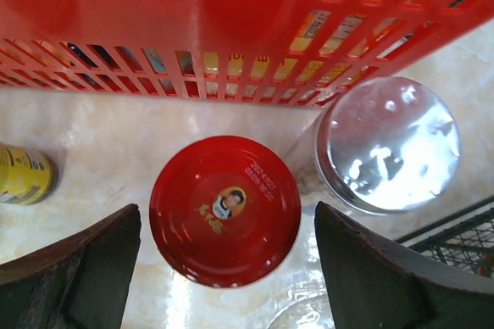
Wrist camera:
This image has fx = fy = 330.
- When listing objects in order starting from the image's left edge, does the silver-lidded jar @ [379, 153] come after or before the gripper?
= after
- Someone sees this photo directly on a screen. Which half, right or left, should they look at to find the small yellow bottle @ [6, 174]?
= left
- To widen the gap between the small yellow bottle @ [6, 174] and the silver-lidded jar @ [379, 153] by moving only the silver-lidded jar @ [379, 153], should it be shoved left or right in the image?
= right
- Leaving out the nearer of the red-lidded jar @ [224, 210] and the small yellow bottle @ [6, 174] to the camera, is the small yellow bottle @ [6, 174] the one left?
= yes
